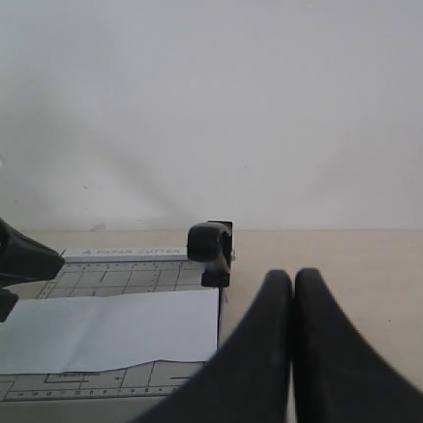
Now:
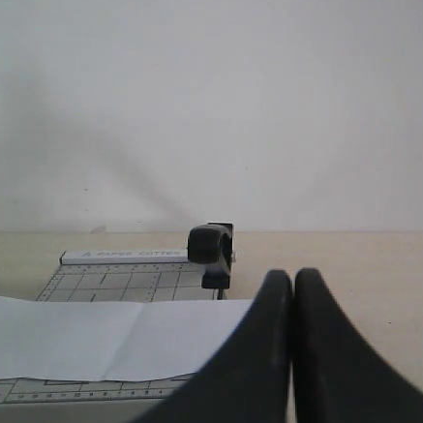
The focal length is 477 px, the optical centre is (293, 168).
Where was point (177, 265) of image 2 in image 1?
[177, 263]
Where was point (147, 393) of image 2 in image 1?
[147, 391]
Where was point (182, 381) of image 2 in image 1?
[182, 380]
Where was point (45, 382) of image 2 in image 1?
[46, 379]
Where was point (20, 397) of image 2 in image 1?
[20, 395]
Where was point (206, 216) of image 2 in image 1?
[206, 215]
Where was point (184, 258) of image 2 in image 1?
[183, 256]
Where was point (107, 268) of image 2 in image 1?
[107, 266]
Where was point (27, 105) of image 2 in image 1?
[27, 104]
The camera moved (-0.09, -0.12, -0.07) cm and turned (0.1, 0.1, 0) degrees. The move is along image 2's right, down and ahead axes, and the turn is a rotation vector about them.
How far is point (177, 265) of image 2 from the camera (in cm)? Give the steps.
In image 1: (177, 263)
Lens distortion: small
Without the rotation = (177, 263) rotated by (-0.1, -0.1, 0) degrees = (176, 264)
Parallax in x = 176 - 177 = -1 px, too small to triangulate
Depth ≈ 54.6 cm
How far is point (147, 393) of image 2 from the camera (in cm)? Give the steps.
In image 1: (147, 391)
Lens distortion: small
Without the rotation = (147, 391) rotated by (-0.1, -0.1, 0) degrees = (146, 392)
Parallax in x = 146 - 147 = -1 px, too small to triangulate
Depth ≈ 36.7 cm
